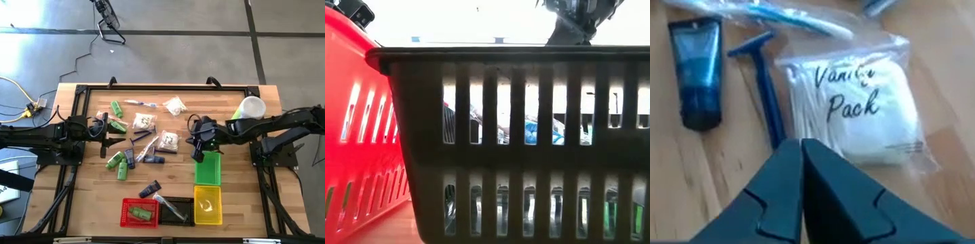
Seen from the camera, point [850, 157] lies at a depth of 0.27 metres.
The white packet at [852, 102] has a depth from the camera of 0.28 metres.
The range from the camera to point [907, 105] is 0.28 metres.
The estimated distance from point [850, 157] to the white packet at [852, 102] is 0.04 metres.
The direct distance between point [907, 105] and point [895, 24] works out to 0.08 metres.
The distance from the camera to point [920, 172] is 0.29 metres.
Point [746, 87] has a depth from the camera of 0.31 metres.
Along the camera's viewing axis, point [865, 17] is 0.32 metres out.
